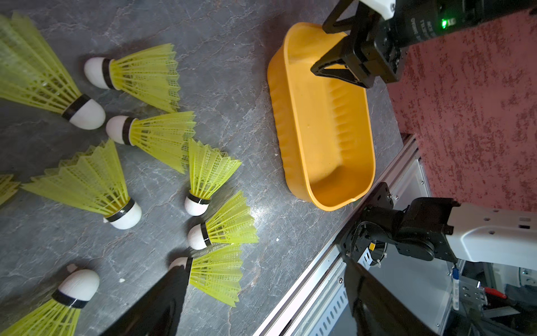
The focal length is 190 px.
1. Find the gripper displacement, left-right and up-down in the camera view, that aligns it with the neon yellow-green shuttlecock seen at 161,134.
Left by 10.3 cm; up by 3.1 cm.
